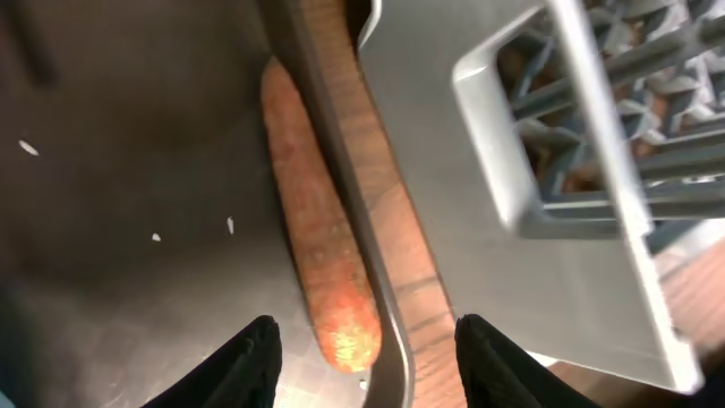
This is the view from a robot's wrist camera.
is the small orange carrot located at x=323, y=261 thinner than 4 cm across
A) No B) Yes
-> B) Yes
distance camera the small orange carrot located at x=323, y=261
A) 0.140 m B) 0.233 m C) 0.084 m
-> A) 0.140 m
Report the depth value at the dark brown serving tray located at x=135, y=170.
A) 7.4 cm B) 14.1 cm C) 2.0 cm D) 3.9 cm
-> B) 14.1 cm
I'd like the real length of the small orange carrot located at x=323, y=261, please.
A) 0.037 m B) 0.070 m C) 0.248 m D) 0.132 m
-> D) 0.132 m
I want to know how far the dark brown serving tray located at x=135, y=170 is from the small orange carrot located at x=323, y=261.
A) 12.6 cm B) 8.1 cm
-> B) 8.1 cm
